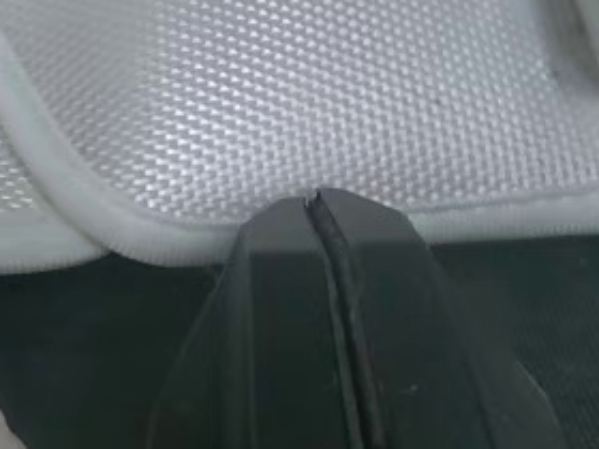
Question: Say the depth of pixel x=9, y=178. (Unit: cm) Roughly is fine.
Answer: 10 centimeters

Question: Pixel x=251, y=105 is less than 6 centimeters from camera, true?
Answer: Nope

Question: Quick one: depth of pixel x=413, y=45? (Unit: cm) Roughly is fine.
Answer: 11 centimeters

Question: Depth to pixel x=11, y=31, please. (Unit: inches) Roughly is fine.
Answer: 4 inches

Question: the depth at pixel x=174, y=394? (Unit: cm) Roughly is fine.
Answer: 7 centimeters

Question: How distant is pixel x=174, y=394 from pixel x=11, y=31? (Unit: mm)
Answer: 64 millimeters

